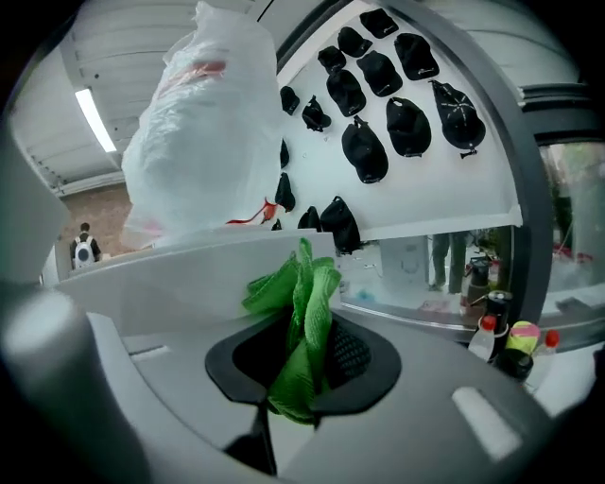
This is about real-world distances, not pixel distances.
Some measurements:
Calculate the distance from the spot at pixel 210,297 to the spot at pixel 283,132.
1177 millimetres
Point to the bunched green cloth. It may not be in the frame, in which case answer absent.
300,312
